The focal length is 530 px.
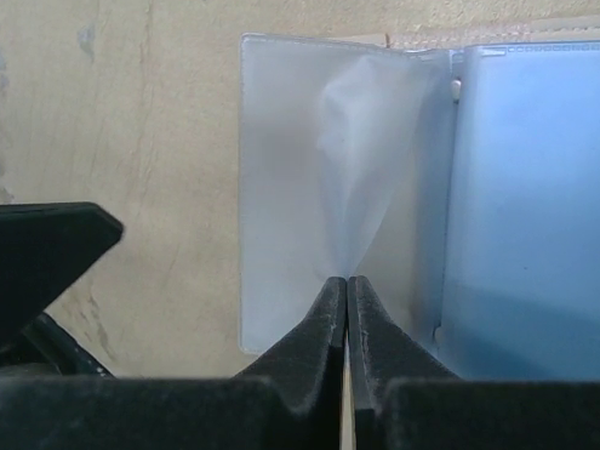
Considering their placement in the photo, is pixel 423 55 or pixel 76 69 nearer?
pixel 423 55

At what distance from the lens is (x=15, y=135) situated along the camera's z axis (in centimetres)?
34.0

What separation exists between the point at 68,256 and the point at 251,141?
0.062 m

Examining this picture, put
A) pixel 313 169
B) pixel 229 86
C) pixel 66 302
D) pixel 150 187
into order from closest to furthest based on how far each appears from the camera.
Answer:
pixel 313 169, pixel 229 86, pixel 150 187, pixel 66 302

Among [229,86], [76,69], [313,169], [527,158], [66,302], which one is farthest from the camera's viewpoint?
[66,302]

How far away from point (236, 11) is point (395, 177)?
9.5 cm

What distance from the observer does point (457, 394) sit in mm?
33

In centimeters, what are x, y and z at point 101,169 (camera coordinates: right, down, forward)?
(-10.0, -2.8, 27.8)

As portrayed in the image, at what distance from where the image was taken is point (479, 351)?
0.139 meters

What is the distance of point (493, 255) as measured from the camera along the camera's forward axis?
0.430 ft

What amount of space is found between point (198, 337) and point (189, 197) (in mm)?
66

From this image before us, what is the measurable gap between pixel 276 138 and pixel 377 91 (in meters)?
0.031

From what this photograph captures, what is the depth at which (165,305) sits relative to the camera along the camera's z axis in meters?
0.261

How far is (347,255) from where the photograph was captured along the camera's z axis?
0.151 metres

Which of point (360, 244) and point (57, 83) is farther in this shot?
point (57, 83)

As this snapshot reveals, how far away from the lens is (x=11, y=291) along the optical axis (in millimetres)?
156

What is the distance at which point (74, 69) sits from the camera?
0.914 feet

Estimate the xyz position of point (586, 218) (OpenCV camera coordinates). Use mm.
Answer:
(64, -1, 112)

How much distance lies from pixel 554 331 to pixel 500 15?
81 mm

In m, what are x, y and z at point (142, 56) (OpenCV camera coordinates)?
(-0.068, -0.073, 0.238)

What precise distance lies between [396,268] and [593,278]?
0.178 ft

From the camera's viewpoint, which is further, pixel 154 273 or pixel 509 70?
pixel 154 273

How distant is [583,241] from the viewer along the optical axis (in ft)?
0.372
